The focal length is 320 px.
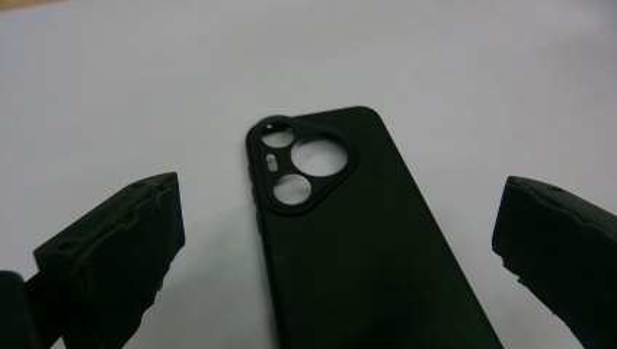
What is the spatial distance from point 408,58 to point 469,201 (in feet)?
0.396

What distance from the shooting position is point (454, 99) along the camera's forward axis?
20.0 cm

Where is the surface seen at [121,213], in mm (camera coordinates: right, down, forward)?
(-39, 8, 67)

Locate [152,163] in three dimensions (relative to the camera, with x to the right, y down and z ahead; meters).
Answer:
(-0.084, -0.006, 0.169)

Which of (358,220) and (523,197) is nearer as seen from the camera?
(523,197)

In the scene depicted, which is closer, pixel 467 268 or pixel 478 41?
pixel 467 268

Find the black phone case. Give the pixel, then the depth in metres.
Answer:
(349, 240), 0.130 metres

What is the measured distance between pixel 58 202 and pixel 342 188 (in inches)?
5.50

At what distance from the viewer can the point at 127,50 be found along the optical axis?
0.762 ft

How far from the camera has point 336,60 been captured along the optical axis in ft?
0.736

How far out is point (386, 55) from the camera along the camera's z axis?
0.747 ft

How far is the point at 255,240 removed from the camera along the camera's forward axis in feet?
0.469

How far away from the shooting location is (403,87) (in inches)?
8.12

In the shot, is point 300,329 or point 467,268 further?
point 467,268

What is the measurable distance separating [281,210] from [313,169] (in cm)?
3.1

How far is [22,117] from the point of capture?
0.624ft

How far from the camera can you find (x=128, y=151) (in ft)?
0.571

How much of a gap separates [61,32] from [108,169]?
0.161m
